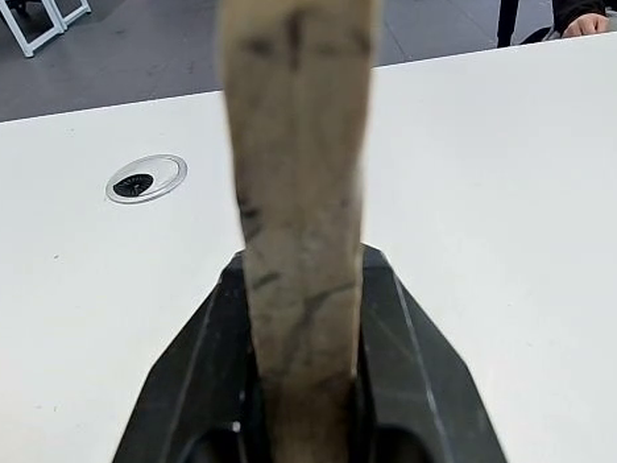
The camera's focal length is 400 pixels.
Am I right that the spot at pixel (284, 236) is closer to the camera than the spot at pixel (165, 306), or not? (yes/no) Yes
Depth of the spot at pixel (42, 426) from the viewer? 0.170 meters
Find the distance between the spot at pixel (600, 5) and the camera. 0.826 meters
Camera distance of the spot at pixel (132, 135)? 0.339 meters
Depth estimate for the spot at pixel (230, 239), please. 0.234 meters
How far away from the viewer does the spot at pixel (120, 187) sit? 0.287 meters
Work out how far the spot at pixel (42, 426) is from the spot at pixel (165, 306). 0.068 meters
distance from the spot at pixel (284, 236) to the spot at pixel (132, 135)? 0.332 meters
